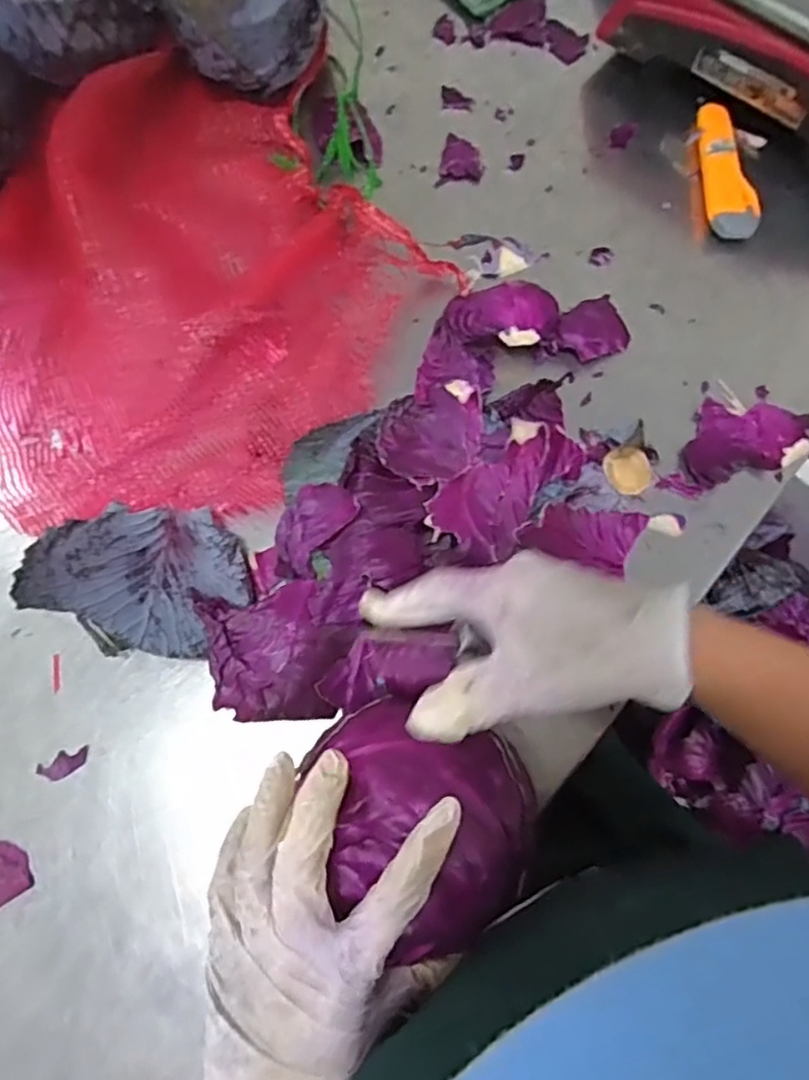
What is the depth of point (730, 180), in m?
0.54
